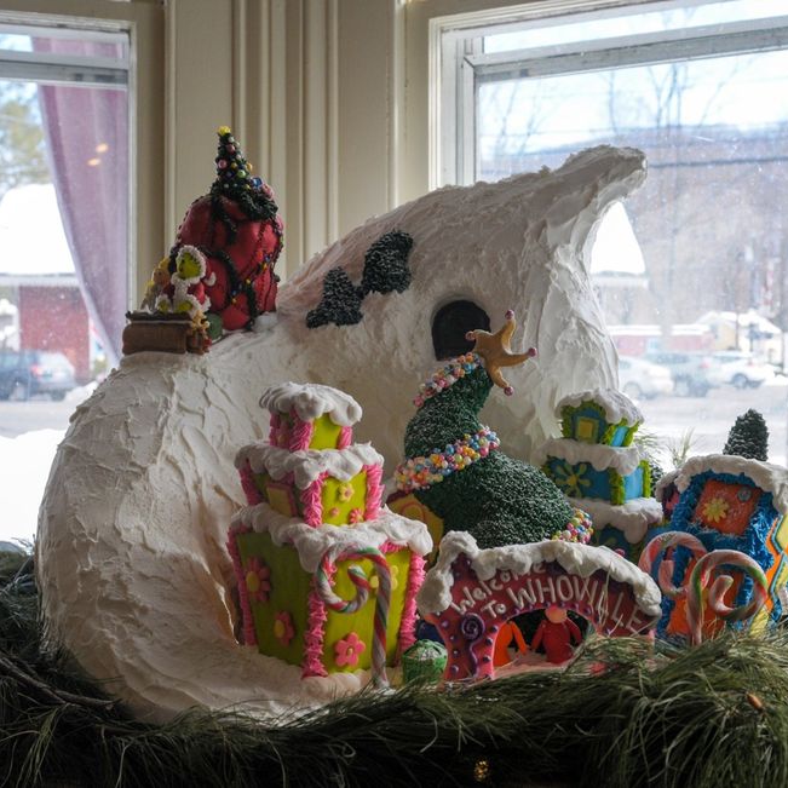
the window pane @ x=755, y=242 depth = 2281 millimeters
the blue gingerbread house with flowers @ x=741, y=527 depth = 1677 millimeters
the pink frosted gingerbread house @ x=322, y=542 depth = 1556 millimeters
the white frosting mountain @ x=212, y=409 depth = 1760 millimeters
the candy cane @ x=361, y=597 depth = 1585 millimeters
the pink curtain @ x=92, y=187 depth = 2418 millimeters
